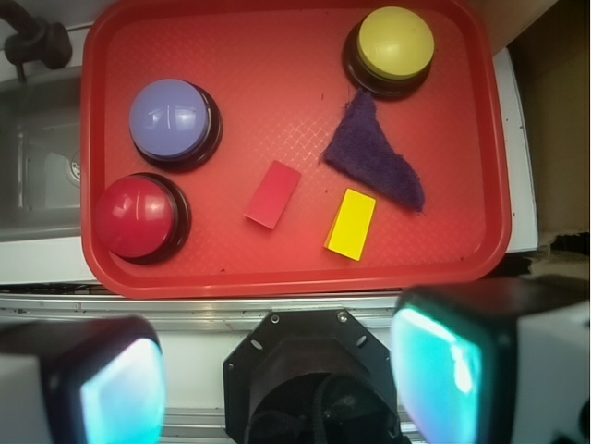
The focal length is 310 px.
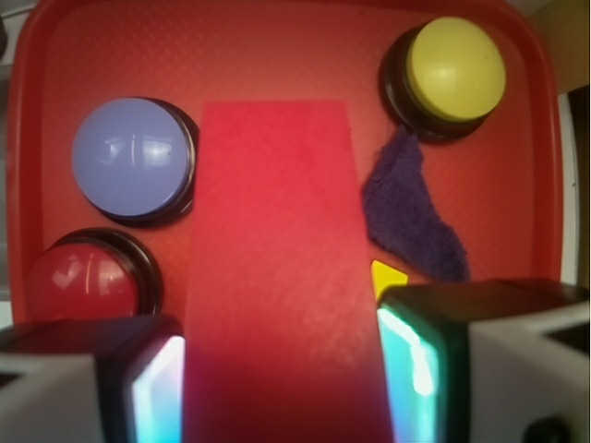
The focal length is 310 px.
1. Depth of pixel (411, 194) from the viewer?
The depth is 0.206 metres.
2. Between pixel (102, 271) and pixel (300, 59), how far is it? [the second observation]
Estimated: 0.196 metres.
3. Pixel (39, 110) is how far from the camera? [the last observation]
About 0.201 metres.
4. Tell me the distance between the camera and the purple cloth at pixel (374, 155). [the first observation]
Depth: 0.279 metres.
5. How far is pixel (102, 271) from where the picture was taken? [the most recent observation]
0.179 metres from the camera.
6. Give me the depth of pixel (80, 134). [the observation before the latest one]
About 0.285 metres.
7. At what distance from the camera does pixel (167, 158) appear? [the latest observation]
The camera is 0.179 metres from pixel (167, 158).
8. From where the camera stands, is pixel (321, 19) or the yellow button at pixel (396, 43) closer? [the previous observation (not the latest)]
I'd say the yellow button at pixel (396, 43).
